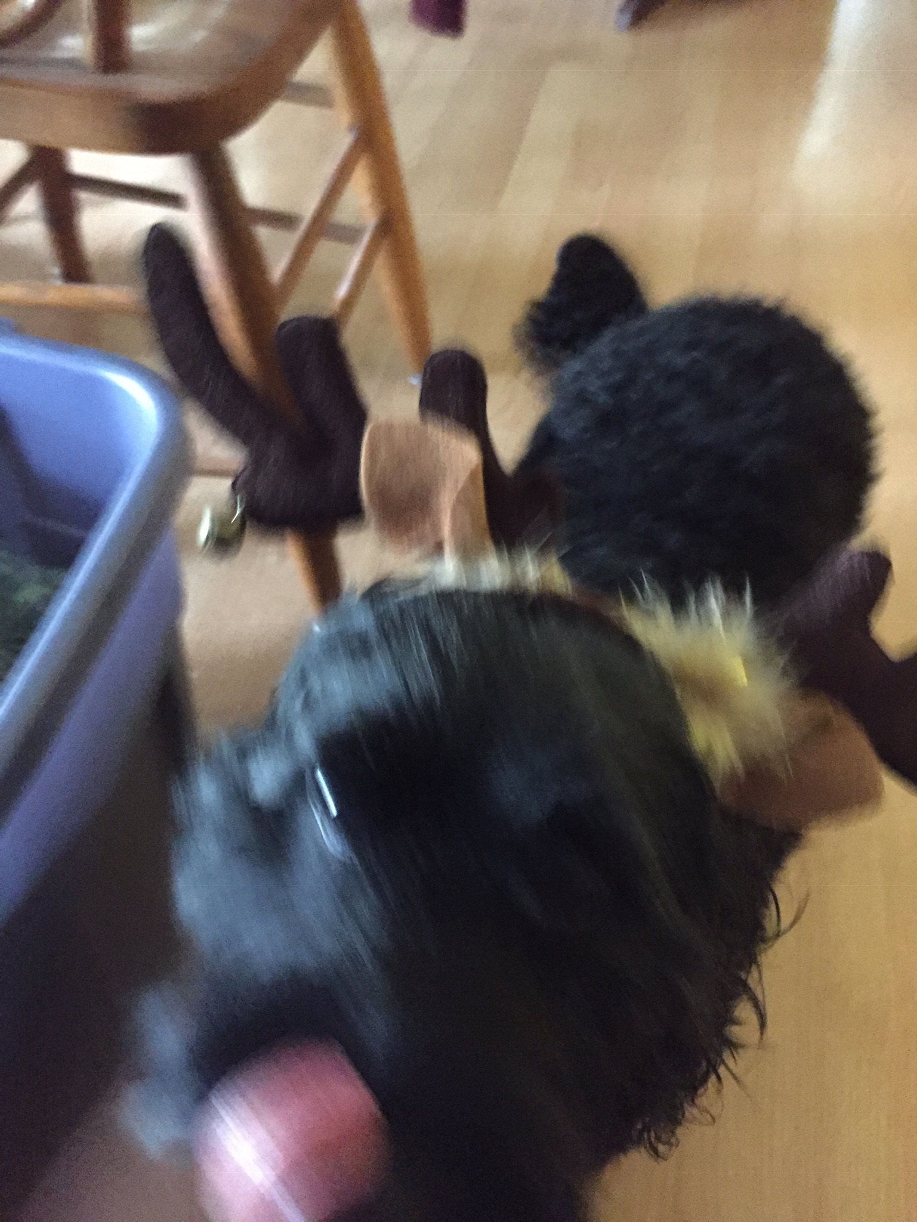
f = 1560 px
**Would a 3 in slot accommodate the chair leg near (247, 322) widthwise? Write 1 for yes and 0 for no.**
1

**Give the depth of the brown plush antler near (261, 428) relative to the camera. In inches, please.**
29.2 in

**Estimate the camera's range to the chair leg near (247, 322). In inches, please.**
44.4 in

